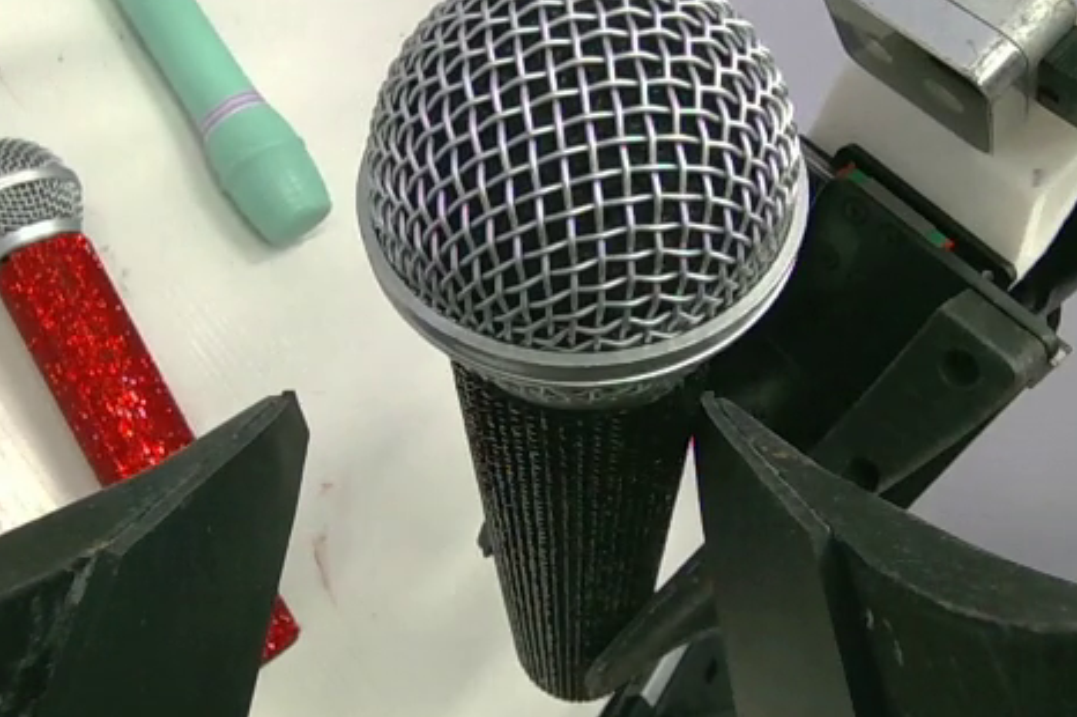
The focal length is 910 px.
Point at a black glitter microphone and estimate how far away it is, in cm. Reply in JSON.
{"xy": [583, 176], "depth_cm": 10.1}
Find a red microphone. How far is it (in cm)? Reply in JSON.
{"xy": [8, 195], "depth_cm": 34.0}
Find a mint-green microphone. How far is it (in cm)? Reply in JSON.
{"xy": [264, 169], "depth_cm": 43.5}
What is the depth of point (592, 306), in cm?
10.6
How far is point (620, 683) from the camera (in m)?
0.22
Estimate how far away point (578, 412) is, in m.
0.14
